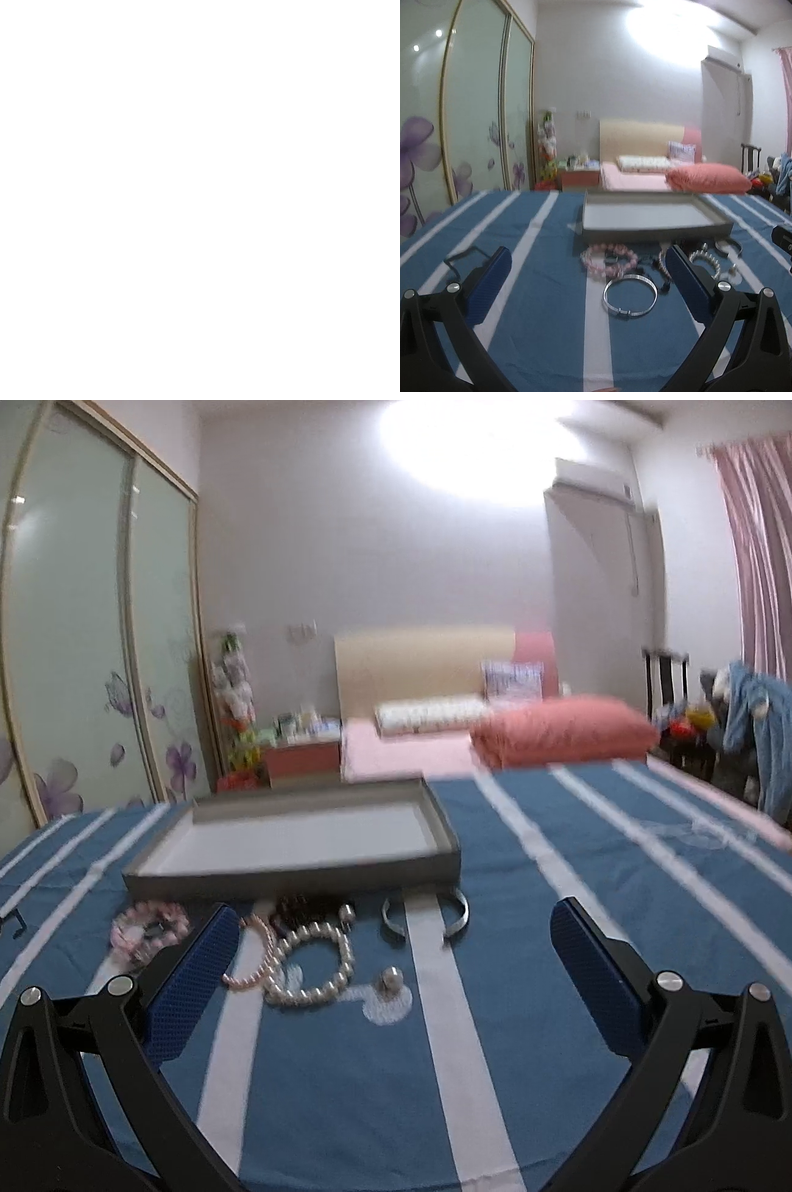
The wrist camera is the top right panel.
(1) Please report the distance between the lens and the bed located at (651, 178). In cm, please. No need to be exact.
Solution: Somewhere near 183cm.
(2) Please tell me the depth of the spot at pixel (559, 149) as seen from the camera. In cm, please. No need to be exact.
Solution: Approximately 236cm.
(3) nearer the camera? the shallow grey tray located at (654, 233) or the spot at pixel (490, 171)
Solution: Closer: the shallow grey tray located at (654, 233)
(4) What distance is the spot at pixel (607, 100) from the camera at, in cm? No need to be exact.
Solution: The depth is 217cm.
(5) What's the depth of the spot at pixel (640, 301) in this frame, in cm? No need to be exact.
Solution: 20cm or so.
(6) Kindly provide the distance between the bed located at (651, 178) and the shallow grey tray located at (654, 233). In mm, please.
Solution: Straight line: 1608mm.
